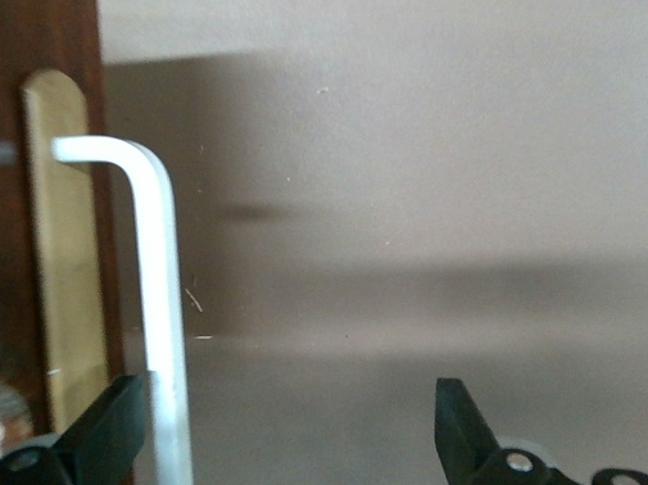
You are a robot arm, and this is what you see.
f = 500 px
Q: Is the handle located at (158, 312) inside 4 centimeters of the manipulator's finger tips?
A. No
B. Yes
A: A
